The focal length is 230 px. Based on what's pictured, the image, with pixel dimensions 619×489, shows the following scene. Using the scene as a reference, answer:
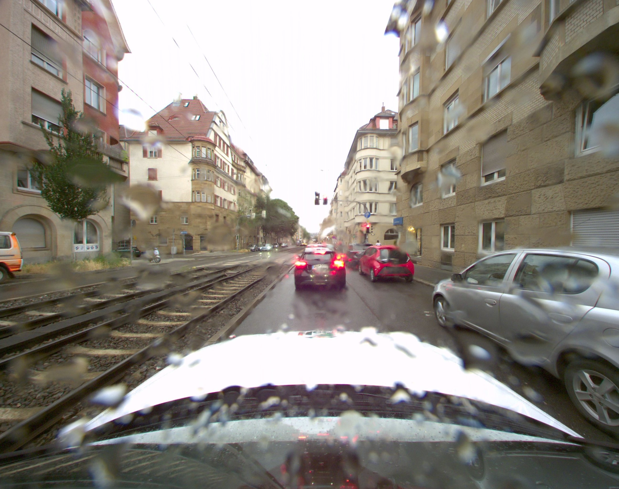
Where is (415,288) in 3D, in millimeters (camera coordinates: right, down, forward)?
(3429, 1520, 7813)

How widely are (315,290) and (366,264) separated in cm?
352

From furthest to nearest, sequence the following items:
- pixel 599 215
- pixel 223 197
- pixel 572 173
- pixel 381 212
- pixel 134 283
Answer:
pixel 223 197 > pixel 381 212 > pixel 134 283 > pixel 572 173 > pixel 599 215

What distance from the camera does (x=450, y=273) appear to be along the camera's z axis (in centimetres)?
388

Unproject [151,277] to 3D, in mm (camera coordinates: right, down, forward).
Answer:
(-7350, 1532, 10494)

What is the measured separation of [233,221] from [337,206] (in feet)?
89.2

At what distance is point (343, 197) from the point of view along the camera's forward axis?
56.6 metres

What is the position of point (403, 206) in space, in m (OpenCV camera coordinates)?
(6.92, -2.80, 17.93)

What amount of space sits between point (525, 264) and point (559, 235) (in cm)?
564

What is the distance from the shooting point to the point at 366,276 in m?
10.8

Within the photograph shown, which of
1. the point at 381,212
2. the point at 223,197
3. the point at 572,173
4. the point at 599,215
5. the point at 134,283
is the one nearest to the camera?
the point at 599,215

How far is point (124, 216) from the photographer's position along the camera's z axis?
37.2 metres

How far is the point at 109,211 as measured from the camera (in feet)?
59.7

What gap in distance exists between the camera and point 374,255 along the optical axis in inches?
370

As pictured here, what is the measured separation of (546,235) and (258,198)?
54717 mm

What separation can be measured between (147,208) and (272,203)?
90.4 ft

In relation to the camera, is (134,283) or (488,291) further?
(134,283)

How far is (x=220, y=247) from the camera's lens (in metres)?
39.8

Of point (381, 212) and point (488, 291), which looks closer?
point (488, 291)

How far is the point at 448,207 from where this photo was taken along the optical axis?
38.8ft

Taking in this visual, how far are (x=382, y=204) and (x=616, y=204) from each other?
2957cm

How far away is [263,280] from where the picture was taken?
1009cm

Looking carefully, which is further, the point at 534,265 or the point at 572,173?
the point at 572,173
